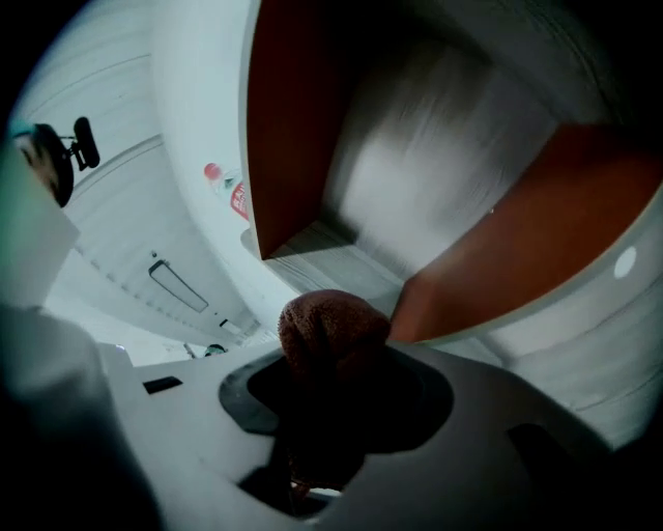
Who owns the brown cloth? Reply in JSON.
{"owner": null, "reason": "can't tell from the photo"}
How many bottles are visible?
There is one bottle visible.
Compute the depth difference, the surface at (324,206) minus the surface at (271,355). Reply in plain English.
About 18.7 centimeters further away.
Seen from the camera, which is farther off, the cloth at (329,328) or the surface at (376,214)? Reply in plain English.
It would be the surface at (376,214).
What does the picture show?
A dim wide-angle view from a gripper with a dark brown cloth at its front, near an open compartment with reddish-brown sides, with a pale room behind.
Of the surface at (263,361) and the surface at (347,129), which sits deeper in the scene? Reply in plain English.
The surface at (347,129), by depth.
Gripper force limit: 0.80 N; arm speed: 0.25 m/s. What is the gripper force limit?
0.80 N
